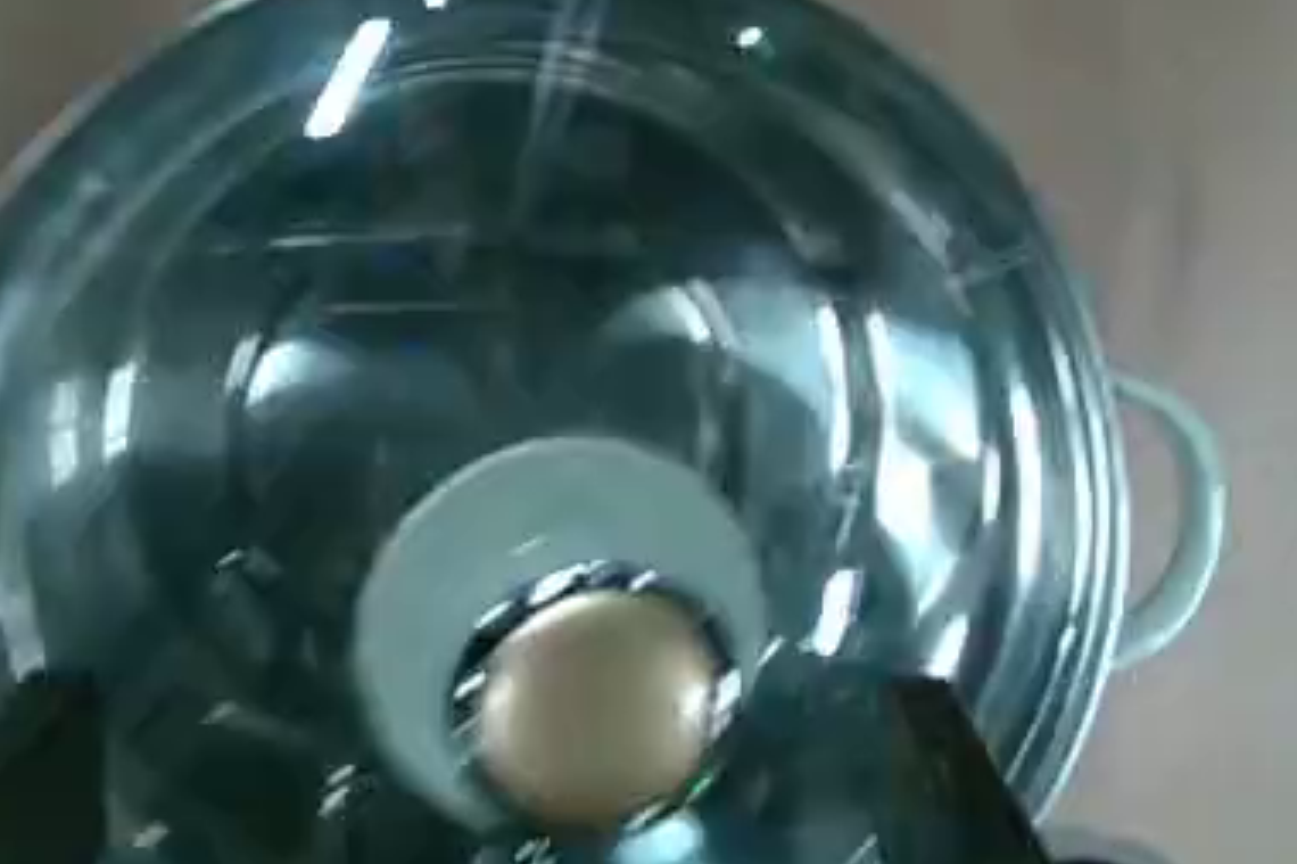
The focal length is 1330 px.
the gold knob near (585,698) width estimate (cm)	3.6
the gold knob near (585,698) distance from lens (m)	0.196
